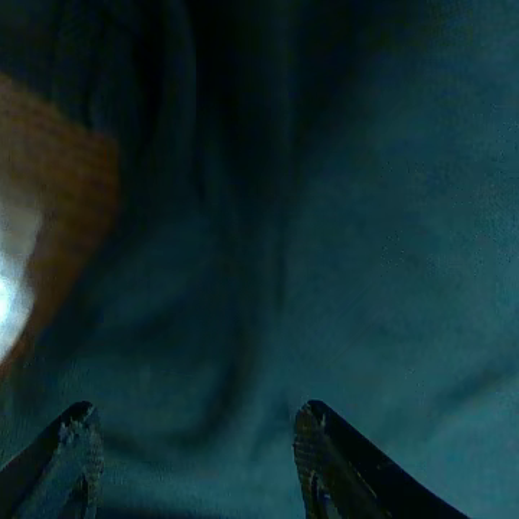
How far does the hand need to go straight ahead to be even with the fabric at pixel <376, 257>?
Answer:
59 mm.
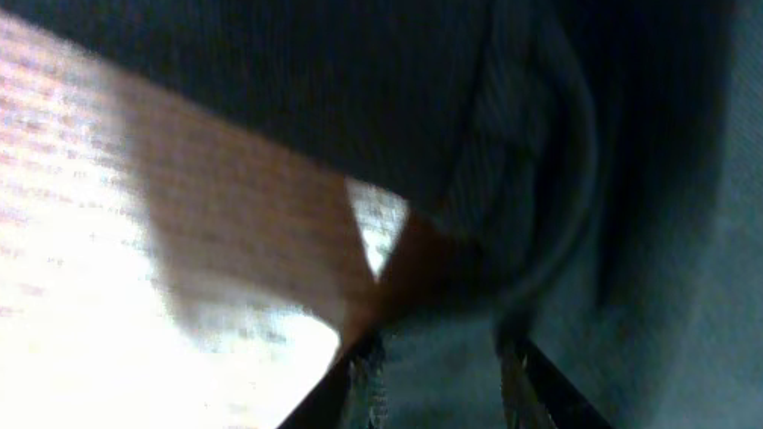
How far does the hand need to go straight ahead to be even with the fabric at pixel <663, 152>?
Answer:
18 mm.
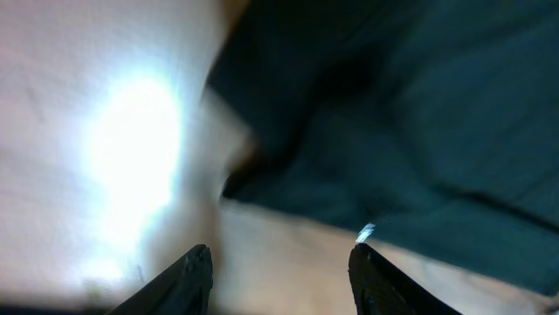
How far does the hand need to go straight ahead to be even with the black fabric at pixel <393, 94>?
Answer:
155 mm.
